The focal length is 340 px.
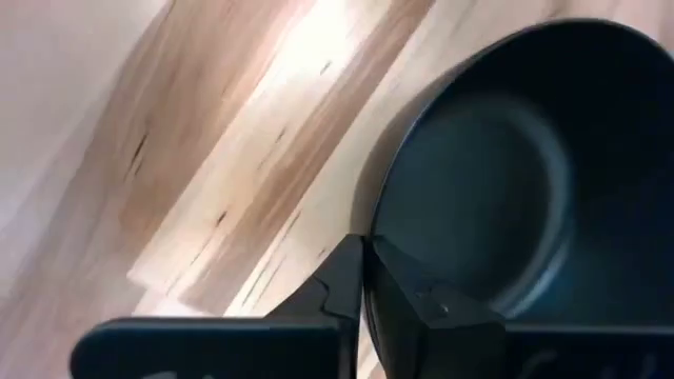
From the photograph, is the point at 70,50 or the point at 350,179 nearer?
the point at 70,50

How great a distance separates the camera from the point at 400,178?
14.8 centimetres

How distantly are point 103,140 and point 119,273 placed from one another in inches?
2.03

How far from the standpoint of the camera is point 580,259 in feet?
0.557

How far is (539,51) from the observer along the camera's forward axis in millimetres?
131

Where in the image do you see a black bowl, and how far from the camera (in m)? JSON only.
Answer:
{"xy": [506, 179], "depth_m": 0.163}

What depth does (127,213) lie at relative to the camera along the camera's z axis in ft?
0.428

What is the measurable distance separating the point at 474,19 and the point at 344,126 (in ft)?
0.277

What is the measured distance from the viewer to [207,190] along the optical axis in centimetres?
13.9

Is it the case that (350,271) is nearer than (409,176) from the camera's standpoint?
Yes

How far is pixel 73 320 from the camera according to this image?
0.429 feet

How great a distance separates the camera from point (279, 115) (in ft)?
0.468

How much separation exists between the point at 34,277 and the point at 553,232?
22.8 centimetres

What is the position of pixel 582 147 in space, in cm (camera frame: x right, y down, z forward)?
(11.6, -2.1, 16.0)

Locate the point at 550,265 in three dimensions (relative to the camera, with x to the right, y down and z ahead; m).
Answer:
(0.108, 0.038, 0.174)

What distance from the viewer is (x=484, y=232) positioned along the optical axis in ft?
0.545

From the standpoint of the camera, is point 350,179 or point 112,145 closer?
point 112,145

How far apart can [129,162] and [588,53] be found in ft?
0.594
